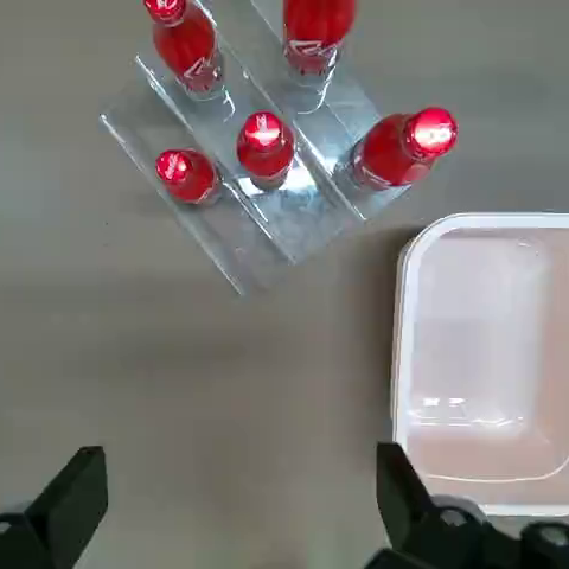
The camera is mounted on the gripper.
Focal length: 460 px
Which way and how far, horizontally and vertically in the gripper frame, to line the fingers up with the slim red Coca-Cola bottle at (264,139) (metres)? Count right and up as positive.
[0.004, 0.138]

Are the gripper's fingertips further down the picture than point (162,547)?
no

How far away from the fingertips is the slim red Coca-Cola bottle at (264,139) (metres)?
0.232

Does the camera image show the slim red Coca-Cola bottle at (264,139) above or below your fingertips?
above

